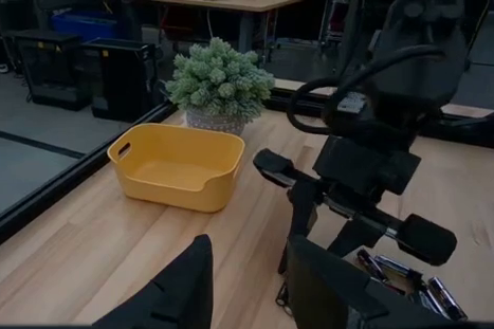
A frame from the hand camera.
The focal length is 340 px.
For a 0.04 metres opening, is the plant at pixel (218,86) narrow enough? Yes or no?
No
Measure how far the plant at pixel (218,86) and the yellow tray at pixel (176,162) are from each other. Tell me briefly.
Roughly 0.119 metres.
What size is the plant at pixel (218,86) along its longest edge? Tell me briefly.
Estimated 0.141 metres.
